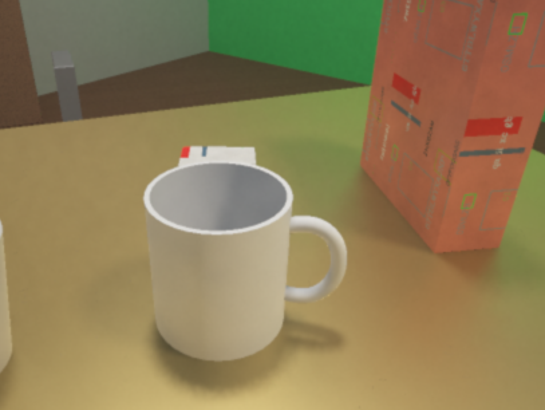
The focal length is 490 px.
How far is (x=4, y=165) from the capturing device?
52.2cm

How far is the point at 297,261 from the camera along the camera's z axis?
400mm

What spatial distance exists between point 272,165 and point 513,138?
0.247 m

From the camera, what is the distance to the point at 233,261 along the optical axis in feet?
0.888

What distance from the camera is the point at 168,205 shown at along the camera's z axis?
32.6cm

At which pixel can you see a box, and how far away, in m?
(462, 94), 0.363 m

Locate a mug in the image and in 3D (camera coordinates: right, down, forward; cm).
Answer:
(226, 269), at (-2.6, 3.6, 27.2)

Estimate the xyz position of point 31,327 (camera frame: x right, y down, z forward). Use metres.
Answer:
(-0.163, 0.083, 0.321)

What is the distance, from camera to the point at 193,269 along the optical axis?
10.75 inches

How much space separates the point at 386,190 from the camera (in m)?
0.498

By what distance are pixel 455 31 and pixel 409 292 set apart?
0.193 meters

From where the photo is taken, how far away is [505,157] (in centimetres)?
38.4

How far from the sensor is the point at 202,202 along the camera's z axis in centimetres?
34.7

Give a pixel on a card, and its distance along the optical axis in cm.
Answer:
[217, 154], 56.6 cm

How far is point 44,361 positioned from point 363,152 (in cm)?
37.8

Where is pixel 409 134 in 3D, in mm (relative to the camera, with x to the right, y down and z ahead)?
(119, -62, 444)
